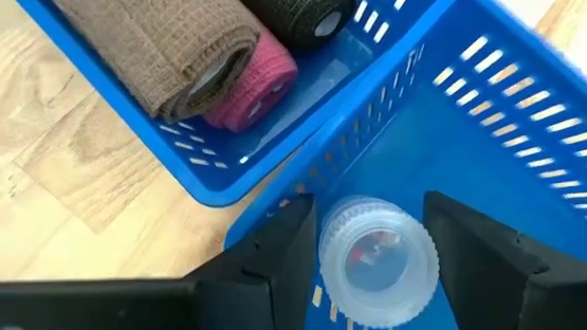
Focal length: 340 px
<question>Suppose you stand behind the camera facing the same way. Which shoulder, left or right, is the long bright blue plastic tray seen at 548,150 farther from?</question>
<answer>left</answer>
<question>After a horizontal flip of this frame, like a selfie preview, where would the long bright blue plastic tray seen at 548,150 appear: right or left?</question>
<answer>left</answer>
